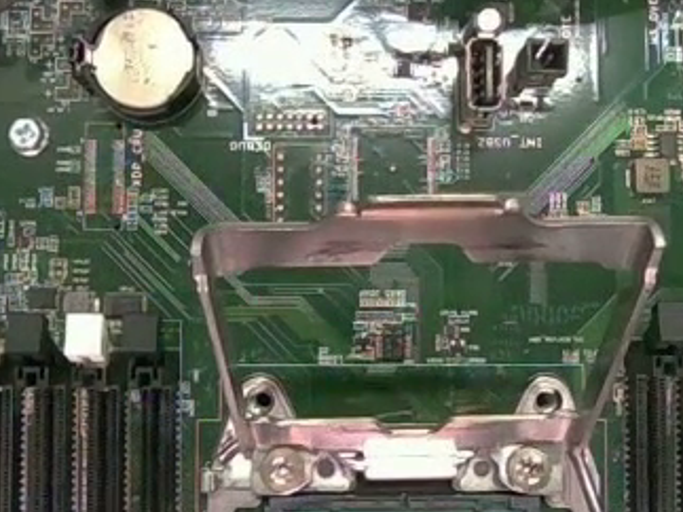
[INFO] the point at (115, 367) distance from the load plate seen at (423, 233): 65 mm
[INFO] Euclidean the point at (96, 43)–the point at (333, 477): 96 mm
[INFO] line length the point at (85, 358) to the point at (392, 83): 80 mm
